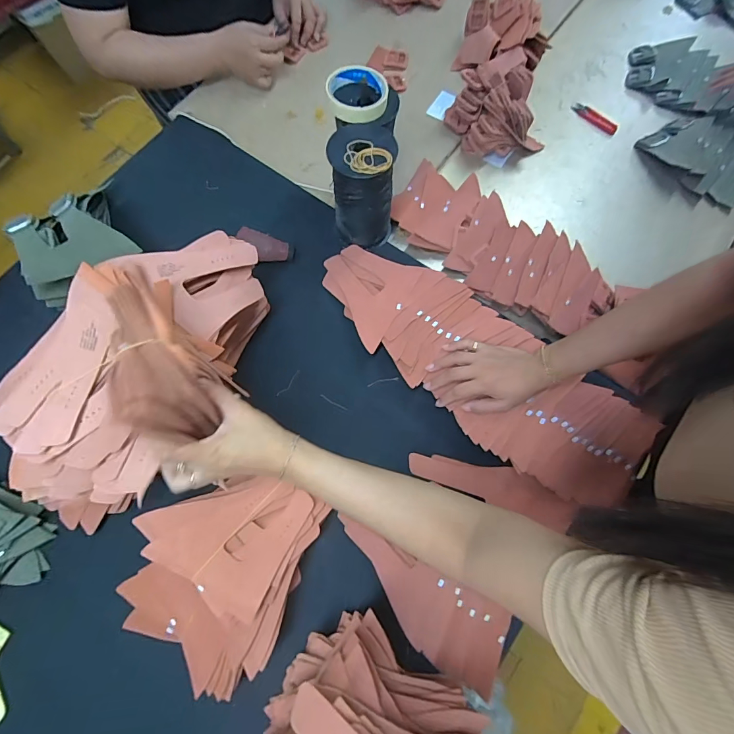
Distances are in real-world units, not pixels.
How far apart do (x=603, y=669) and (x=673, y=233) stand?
2.697ft

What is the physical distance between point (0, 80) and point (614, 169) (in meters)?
2.422

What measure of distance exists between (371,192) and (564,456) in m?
0.460

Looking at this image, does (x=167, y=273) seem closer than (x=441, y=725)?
No

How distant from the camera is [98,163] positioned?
1.659m

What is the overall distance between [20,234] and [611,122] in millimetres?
1068

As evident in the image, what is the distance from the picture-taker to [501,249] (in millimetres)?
664

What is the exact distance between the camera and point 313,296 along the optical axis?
2.099 ft

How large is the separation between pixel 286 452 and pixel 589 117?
0.890m

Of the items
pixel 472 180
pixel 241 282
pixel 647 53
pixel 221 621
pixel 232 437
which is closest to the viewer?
pixel 232 437

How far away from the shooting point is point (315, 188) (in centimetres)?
73.2

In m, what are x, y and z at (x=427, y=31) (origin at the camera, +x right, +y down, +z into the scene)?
(0.137, -0.756, 0.861)

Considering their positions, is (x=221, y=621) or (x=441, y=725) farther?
(x=221, y=621)

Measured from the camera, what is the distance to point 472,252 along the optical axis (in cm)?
66.7

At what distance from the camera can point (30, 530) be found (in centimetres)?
52.1

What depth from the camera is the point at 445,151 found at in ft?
2.520

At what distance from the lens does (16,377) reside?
41.5cm

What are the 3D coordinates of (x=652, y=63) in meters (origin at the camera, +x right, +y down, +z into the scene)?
(0.594, -0.631, 0.795)

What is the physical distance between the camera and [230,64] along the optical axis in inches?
29.48

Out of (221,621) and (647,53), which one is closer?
(221,621)

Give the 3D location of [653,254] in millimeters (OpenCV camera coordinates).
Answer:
(561, -221, 746)

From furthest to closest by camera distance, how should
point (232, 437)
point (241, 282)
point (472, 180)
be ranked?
1. point (472, 180)
2. point (241, 282)
3. point (232, 437)

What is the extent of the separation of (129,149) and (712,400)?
2.097m
